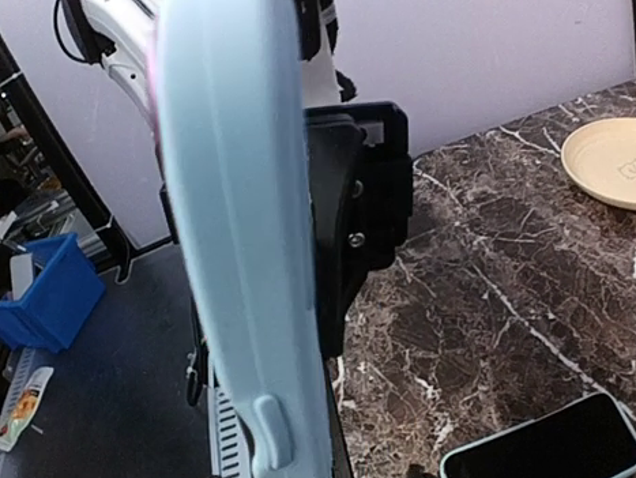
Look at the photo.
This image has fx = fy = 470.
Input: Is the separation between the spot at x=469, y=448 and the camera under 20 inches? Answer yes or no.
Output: Yes.
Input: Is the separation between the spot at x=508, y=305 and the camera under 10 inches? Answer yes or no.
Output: No.
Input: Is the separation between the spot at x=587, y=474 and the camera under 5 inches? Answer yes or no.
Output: No.
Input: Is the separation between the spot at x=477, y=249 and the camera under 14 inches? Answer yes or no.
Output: No.
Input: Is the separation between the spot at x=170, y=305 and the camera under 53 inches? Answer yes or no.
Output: Yes.
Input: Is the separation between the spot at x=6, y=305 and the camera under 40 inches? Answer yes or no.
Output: Yes.
